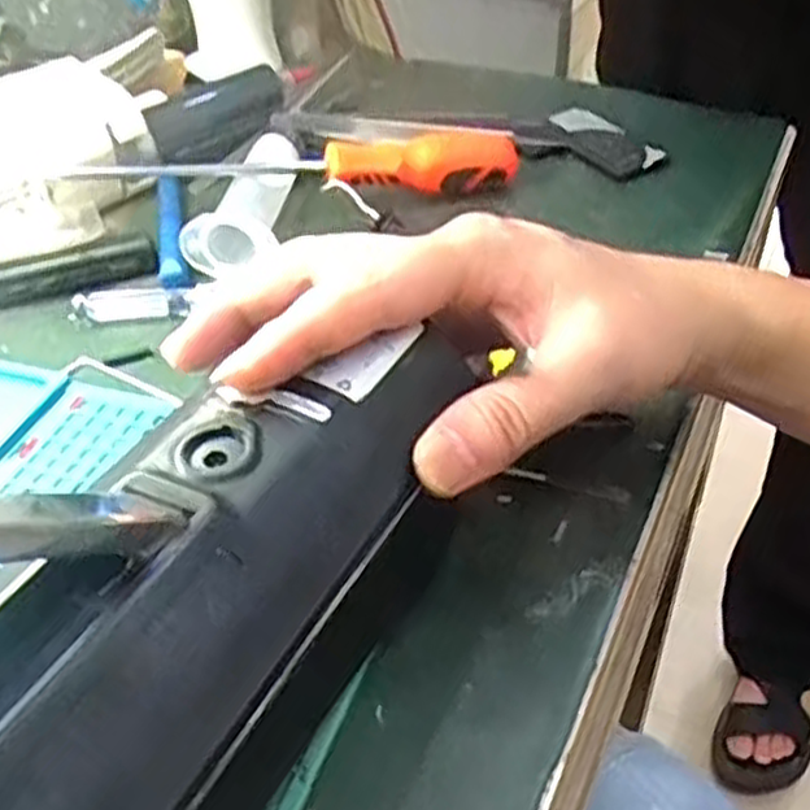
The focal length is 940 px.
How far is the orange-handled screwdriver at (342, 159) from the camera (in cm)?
45.8
